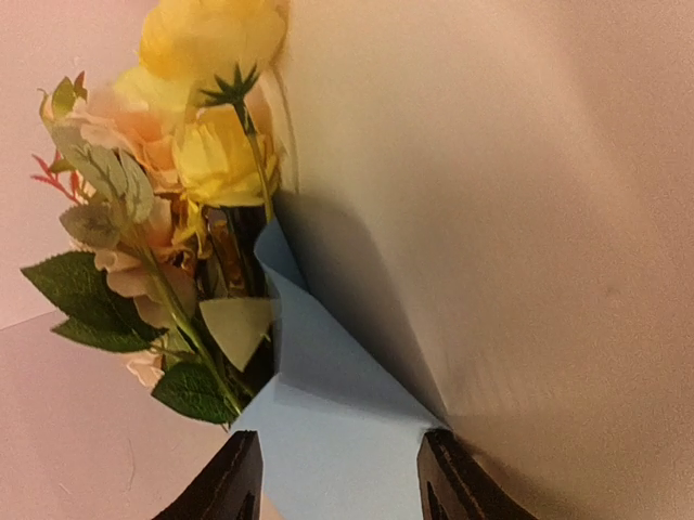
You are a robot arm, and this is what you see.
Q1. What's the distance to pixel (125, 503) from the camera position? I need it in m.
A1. Around 0.586 metres

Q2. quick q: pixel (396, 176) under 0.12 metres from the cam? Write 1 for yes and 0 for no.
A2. 1

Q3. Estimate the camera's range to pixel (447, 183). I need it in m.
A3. Around 0.067 metres

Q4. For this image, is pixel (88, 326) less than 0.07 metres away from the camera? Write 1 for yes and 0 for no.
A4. 0

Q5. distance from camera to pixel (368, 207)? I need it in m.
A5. Around 0.093 metres

